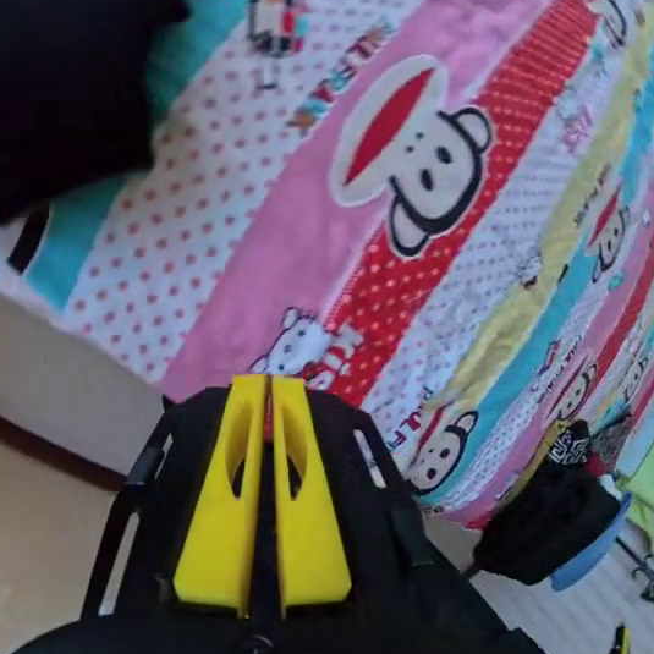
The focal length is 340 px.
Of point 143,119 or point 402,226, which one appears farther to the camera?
point 402,226

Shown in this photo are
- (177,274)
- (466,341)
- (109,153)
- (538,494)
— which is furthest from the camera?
(538,494)

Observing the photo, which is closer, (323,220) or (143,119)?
(143,119)

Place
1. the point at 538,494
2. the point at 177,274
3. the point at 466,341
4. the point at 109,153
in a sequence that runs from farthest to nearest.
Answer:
the point at 538,494
the point at 466,341
the point at 177,274
the point at 109,153

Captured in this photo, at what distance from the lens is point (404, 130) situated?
277 millimetres

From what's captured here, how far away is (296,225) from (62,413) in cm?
78.5

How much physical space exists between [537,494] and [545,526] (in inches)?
2.68

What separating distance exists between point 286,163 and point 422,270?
15.6 centimetres

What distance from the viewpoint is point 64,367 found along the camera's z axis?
0.624 m

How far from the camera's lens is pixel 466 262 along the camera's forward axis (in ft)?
1.127

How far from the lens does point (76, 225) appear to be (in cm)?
18.4

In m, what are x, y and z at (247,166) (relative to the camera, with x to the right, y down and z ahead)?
(-0.053, -0.117, 0.232)

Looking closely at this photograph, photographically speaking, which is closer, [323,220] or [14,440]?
[323,220]

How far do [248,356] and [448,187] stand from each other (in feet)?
0.792

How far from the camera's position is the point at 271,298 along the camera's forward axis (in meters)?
0.266

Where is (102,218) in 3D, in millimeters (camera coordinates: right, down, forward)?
(-144, -78, 191)

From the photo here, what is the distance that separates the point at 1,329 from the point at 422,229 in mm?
831

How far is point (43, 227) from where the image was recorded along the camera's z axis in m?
0.173

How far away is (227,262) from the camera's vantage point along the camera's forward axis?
24.5 cm

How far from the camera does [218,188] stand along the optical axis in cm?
22.6

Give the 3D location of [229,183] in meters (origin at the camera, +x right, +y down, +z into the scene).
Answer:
(-0.066, -0.104, 0.230)

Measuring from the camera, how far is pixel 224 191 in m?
0.229

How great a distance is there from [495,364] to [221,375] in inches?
13.44
